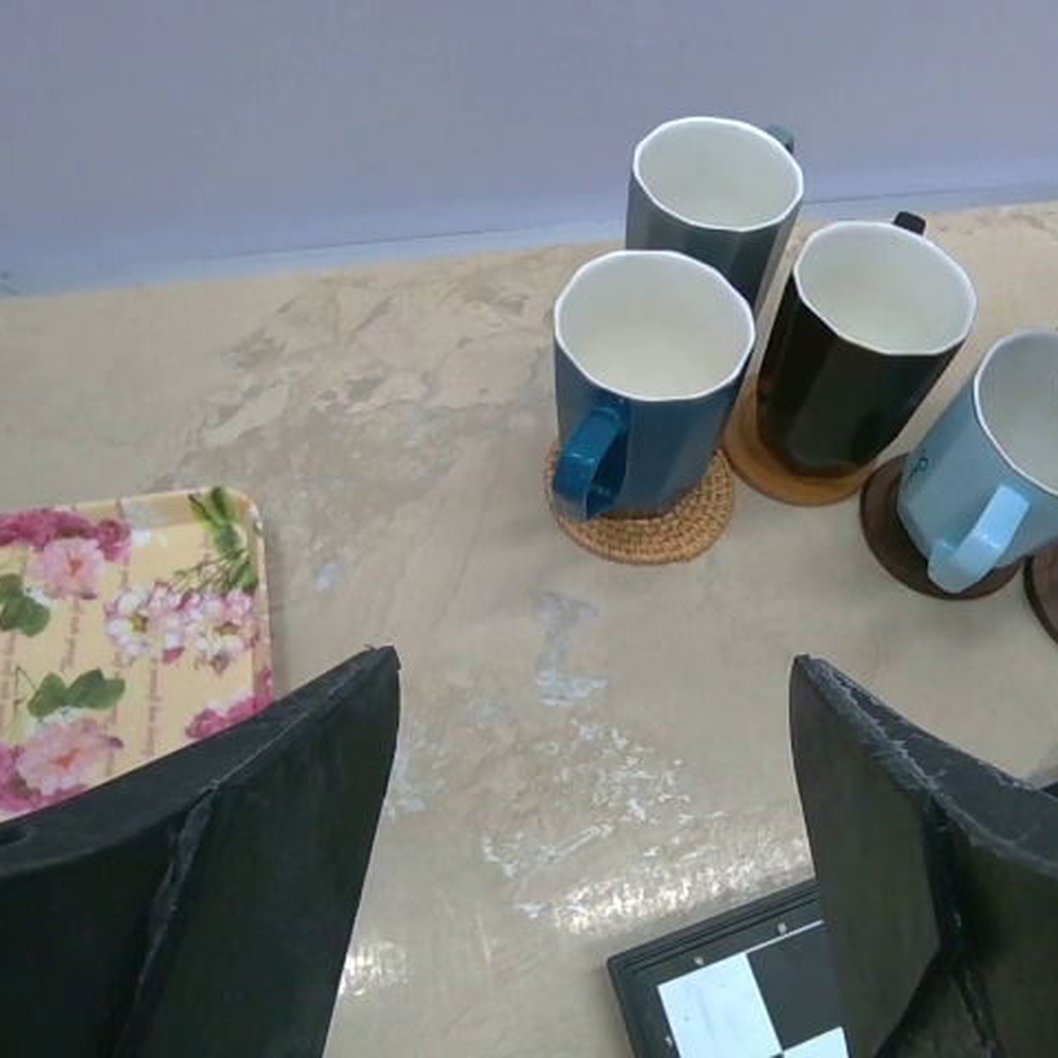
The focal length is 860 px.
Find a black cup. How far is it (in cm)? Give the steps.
Position in the image: (878, 307)
Edges: (772, 451), (923, 239)
Apparent size = sqrt((923 - 772)^2 + (451 - 239)^2) = 260 px
True size ≈ 12.2 cm
Depth = focal length * true size / apparent size = 860 * 12.2 / 260 = 40.4 cm
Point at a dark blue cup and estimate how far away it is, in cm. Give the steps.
Position in the image: (653, 329)
Edges: (654, 252), (654, 514)
Apparent size = 514 - 252 = 262 px
True size ≈ 12.0 cm
Depth = focal length * true size / apparent size = 860 * 12.0 / 262 = 39.4 cm
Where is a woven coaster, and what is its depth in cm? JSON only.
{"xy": [682, 534], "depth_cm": 43.6}
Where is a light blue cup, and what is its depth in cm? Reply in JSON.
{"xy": [1010, 472], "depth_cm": 34.1}
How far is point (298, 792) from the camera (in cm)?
10.3
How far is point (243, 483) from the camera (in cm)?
42.8
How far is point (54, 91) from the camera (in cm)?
42.6
